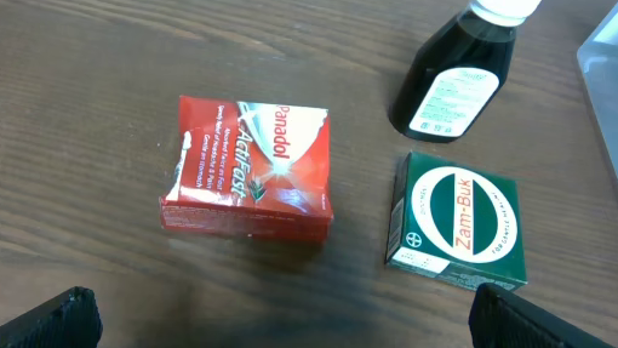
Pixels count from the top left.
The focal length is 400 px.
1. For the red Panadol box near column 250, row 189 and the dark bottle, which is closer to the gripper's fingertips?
red Panadol box
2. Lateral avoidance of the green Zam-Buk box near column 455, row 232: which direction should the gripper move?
left
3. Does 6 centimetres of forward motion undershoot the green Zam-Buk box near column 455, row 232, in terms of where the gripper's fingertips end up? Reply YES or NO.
YES
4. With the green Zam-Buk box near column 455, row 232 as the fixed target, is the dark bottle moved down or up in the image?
down
